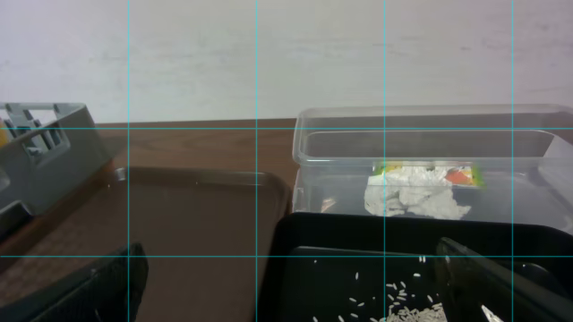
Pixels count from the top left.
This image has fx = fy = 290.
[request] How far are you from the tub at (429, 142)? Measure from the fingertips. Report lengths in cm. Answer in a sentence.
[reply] The gap from the gripper tips to the tub at (429, 142) is around 34.5 centimeters.
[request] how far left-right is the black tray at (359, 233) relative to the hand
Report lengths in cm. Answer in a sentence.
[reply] The left/right displacement of the black tray at (359, 233) relative to the tool tip is 7.6 centimeters to the right.
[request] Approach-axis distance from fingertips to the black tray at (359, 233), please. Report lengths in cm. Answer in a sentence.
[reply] The black tray at (359, 233) lies ahead of the gripper tips, along the gripper axis, by 16.8 centimeters.
